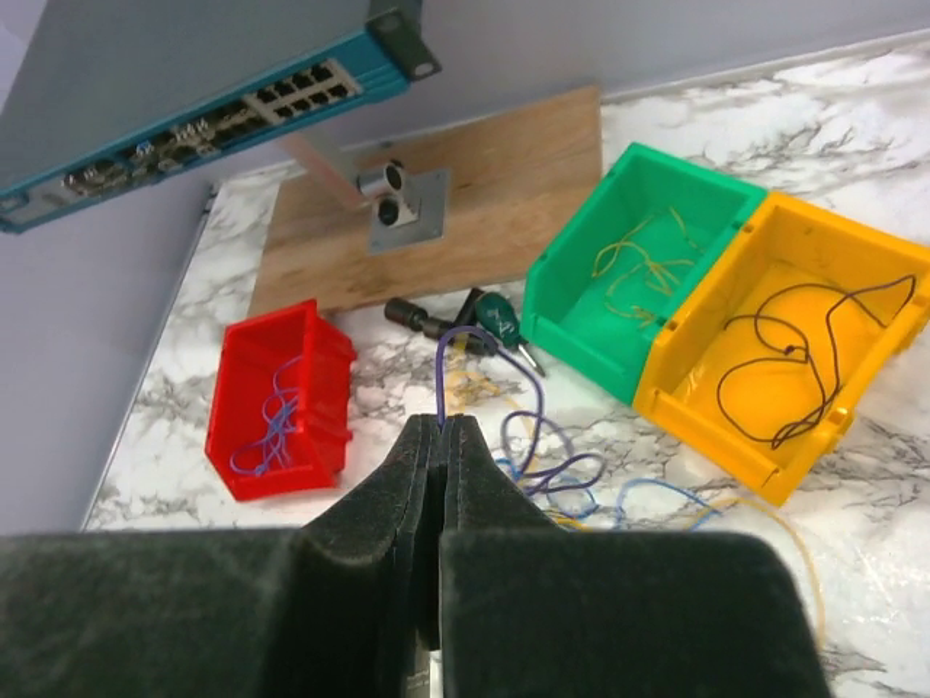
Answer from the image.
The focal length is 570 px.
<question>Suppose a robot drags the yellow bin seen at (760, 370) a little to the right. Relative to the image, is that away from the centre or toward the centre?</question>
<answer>Away from the centre.</answer>
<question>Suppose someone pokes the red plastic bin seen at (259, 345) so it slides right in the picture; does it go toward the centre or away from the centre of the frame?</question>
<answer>Toward the centre.</answer>
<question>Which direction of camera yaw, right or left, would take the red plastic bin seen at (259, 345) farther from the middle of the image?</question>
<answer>Right.</answer>
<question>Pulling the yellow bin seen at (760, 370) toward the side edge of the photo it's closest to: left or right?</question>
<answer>Right.</answer>
